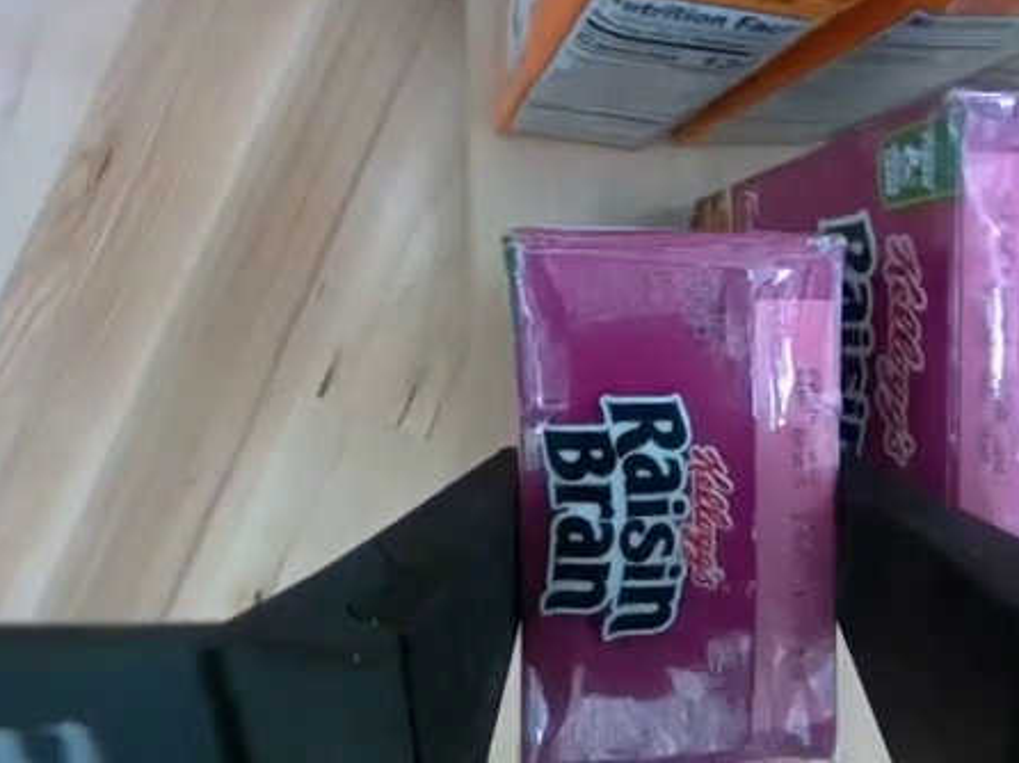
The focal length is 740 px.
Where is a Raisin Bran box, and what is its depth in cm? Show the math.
Pixel: (677, 320)
Edge pixels: (522, 496), (832, 496)
Apparent span = 832 - 522 = 310 px
Real span ≈ 4.0 cm
Distance from the camera = focal length * real span / apparent span = 740 * 4.0 / 310 = 9.5 cm
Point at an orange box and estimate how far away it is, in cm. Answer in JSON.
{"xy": [647, 19], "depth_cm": 11.9}
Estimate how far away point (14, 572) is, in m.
0.215
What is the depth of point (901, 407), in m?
0.115
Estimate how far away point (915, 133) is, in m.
0.112
